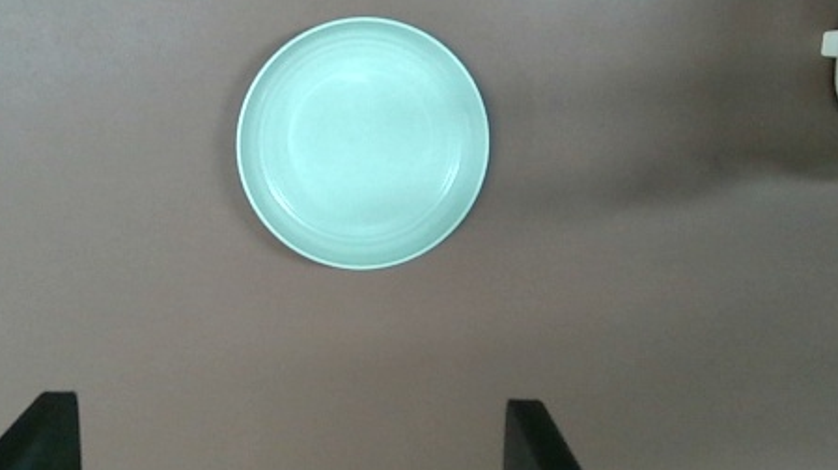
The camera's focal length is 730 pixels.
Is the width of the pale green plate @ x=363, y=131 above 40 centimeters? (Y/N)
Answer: N
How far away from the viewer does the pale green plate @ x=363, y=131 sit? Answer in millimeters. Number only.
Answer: 544
